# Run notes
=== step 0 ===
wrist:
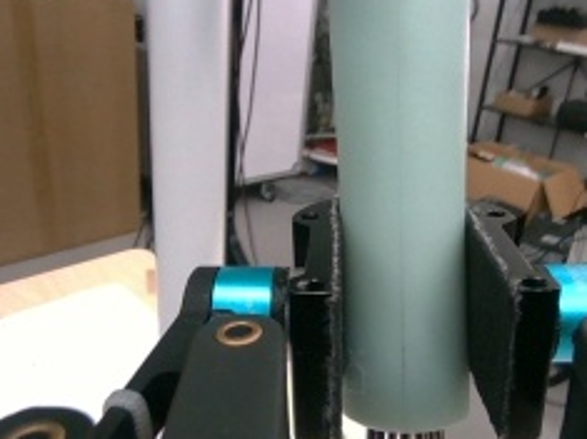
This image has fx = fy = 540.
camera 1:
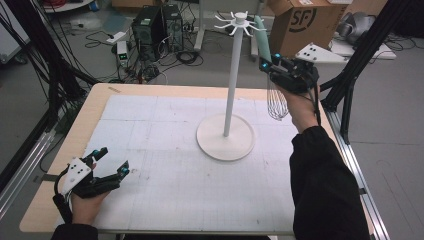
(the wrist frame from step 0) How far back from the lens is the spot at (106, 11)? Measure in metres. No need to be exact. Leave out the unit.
1.9
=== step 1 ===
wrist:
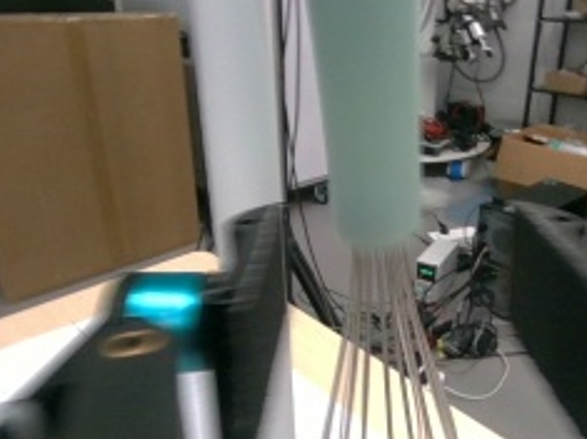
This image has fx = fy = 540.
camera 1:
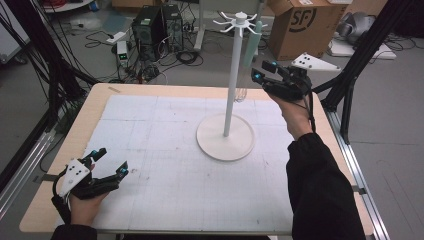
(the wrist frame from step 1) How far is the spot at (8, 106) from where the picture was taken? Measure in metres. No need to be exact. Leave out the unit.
1.8
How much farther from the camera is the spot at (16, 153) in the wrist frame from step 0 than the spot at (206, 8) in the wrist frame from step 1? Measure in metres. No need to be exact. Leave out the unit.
1.8
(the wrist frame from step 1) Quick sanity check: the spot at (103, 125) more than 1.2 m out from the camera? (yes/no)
yes
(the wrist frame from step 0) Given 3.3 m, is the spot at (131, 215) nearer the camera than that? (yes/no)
yes
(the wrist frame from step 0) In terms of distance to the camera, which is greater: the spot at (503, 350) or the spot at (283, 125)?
spot at (283, 125)
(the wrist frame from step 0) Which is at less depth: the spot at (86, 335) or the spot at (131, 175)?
spot at (86, 335)
